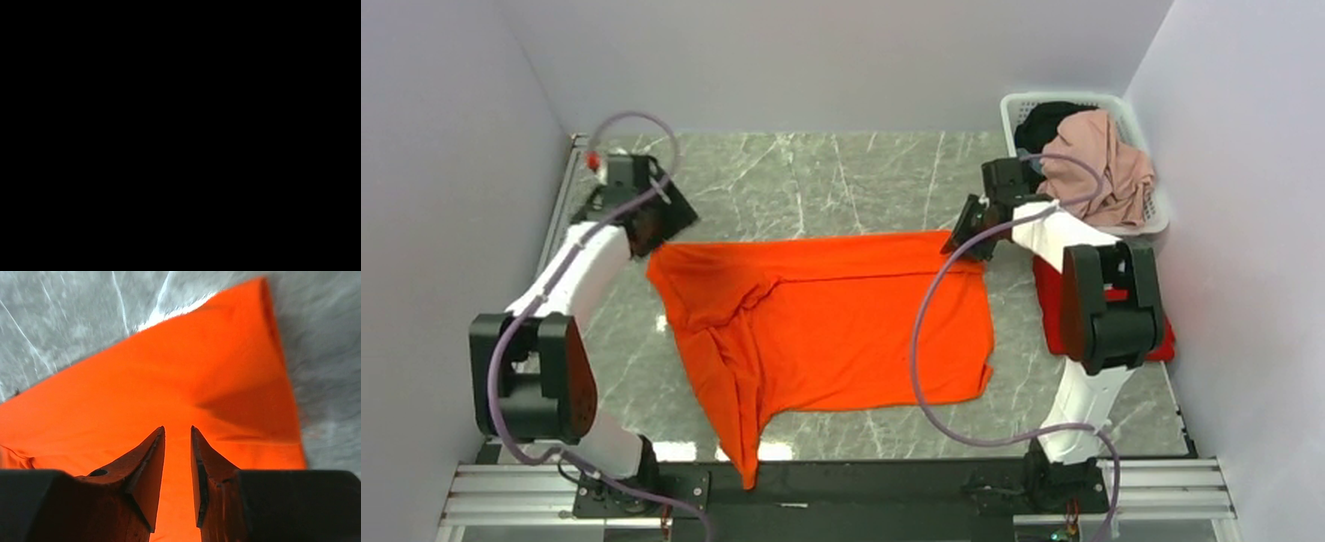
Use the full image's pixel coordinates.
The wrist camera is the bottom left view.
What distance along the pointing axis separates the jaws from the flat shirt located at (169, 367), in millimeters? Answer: 44
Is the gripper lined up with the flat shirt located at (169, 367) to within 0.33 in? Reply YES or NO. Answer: NO
